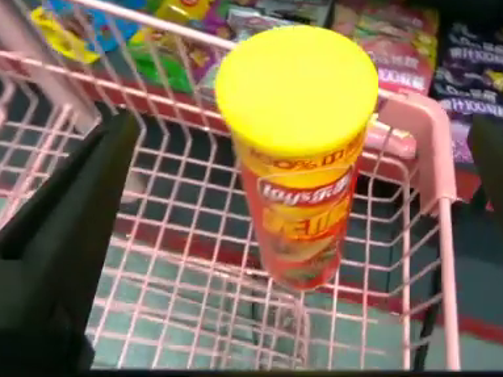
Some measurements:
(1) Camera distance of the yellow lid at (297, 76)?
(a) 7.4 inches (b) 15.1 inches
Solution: a
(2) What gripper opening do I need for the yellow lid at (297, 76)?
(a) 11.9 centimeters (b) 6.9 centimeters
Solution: b
